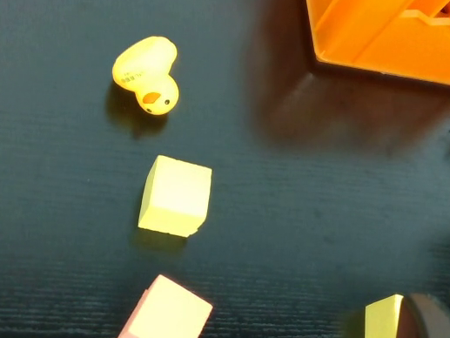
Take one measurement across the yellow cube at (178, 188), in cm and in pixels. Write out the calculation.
Real span: about 4.8 cm
Edges: (169, 233), (184, 162)
Span in pixels = sqrt((184 - 169)^2 + (233 - 162)^2) = 73 px
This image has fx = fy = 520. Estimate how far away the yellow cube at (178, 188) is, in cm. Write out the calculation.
Depth = focal length * real span / span in pixels = 520 * 4.8 / 73 = 34.2 cm
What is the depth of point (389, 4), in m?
0.41
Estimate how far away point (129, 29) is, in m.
0.41
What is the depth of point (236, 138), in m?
0.41
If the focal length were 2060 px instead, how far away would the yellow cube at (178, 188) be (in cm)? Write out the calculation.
Depth = focal length * real span / span in pixels = 2060 * 4.8 / 73 = 135.5 cm
